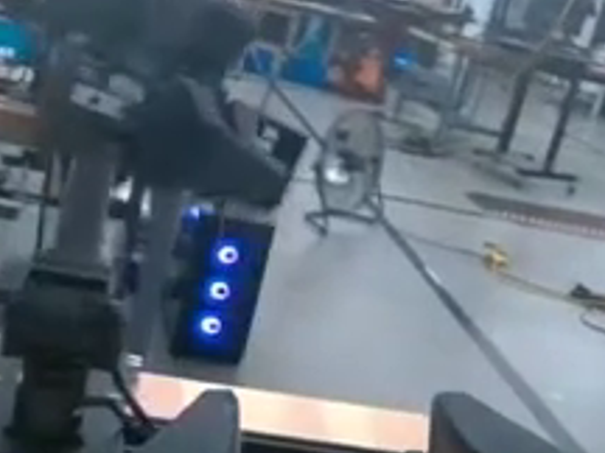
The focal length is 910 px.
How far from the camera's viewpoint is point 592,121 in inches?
224.01

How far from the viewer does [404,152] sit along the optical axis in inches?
220.11

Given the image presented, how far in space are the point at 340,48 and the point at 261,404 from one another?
452.1 cm

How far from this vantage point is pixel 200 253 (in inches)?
114.70

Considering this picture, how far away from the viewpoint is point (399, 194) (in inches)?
219.19

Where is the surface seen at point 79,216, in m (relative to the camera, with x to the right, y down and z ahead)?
(-0.165, -0.007, 0.664)

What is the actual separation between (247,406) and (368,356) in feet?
8.792

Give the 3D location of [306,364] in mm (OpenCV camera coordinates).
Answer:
(9, 513, 3331)

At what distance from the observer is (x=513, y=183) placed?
18.899 ft

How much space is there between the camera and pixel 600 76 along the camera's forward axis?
5.565 meters

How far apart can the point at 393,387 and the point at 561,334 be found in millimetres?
1360

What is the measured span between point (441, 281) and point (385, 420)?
3.849m

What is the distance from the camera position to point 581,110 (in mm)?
5693

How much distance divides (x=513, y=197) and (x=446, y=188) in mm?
420

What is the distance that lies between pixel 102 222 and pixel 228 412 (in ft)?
1.945

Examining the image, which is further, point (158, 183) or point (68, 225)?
point (68, 225)

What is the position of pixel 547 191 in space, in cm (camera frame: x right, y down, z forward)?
(149.1, -20.2, 574.6)

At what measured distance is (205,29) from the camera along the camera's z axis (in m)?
0.533

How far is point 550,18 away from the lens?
5422mm
